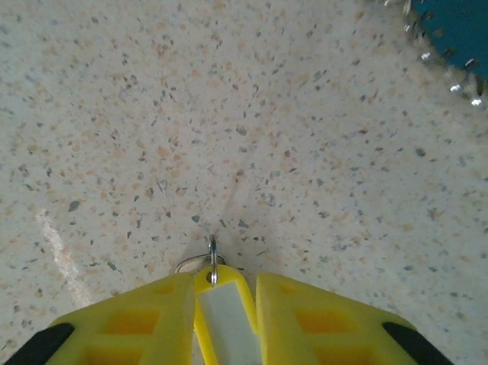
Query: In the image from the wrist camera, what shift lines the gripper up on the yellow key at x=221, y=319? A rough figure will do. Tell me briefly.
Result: 0 inches left and 1 inch down, then it's aligned.
